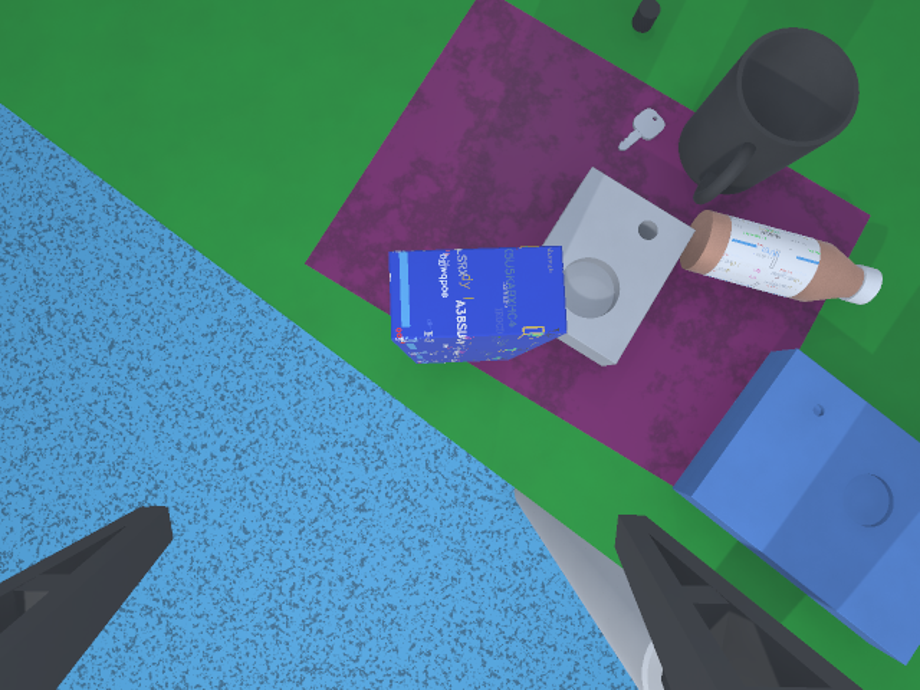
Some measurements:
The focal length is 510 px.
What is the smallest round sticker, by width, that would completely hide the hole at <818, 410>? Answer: 0.9 cm
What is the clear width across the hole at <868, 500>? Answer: 4.0 cm
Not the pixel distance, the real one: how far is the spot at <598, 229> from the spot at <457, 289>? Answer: 22.0 cm
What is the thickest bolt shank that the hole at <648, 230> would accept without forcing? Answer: 1.6 cm
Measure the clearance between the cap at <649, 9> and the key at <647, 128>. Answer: 7.2 cm
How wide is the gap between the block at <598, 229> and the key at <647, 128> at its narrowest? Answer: 4.4 cm
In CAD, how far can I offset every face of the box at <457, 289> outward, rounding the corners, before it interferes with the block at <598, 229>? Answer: 0.6 cm
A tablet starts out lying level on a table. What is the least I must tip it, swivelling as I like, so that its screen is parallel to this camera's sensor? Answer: 5 deg
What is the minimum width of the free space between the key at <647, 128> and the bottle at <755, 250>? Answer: 8.1 cm
